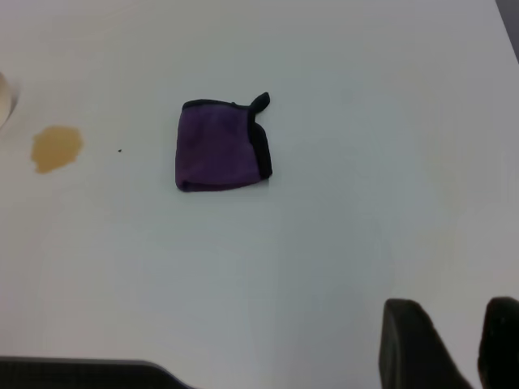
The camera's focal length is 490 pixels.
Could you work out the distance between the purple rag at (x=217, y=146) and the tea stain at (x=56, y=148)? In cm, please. 19.4 cm
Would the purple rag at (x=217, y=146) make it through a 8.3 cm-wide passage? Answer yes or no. No
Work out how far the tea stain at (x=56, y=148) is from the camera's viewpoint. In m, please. 0.594 m
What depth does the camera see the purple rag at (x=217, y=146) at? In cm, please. 57.6 cm
